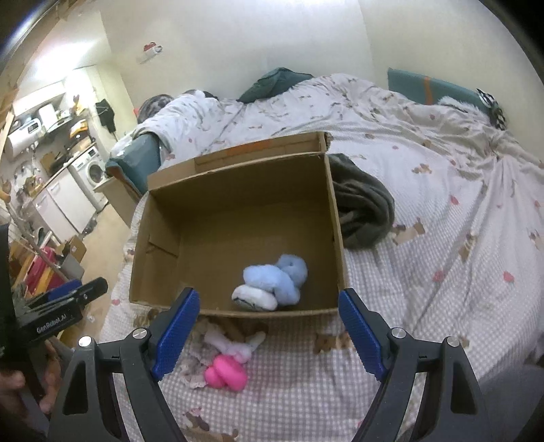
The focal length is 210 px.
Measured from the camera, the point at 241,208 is 36.2 cm away.
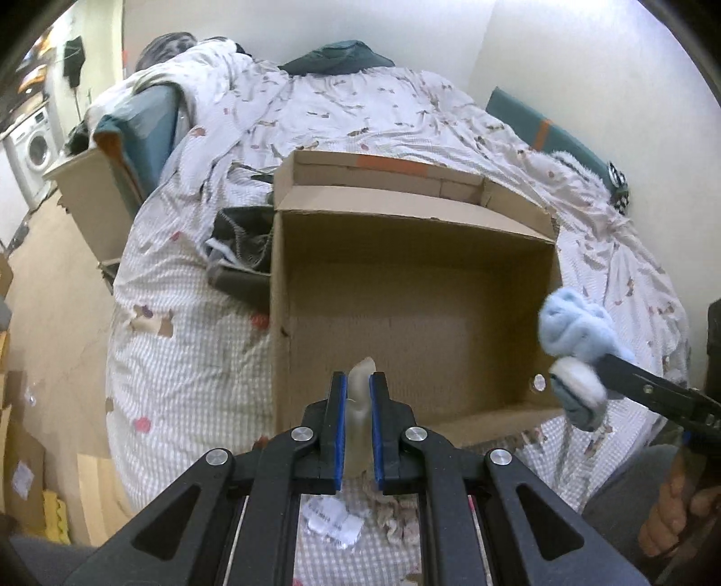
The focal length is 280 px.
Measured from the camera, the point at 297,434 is 8.3 cm away.
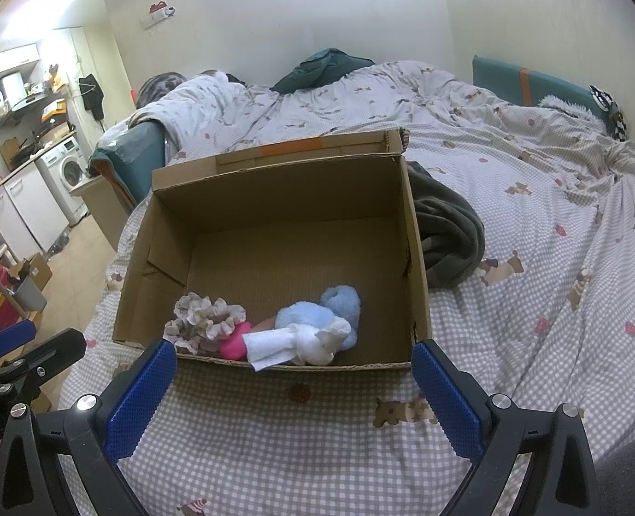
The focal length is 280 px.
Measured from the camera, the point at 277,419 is 23.0 cm away.
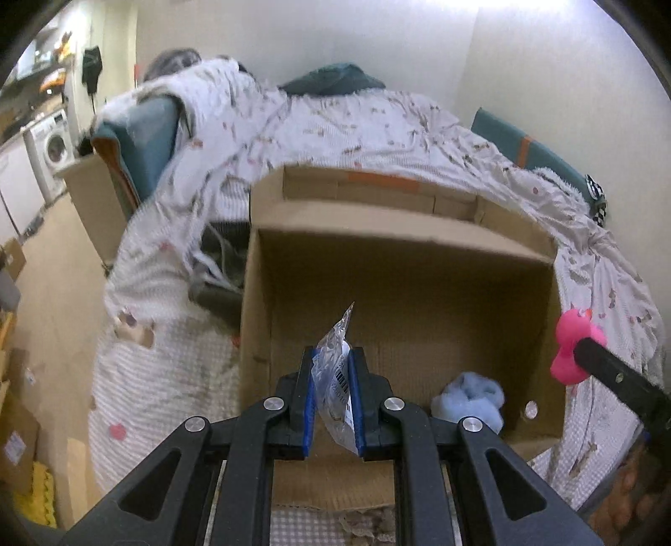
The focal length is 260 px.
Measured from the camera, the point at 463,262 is 20.3 cm away.
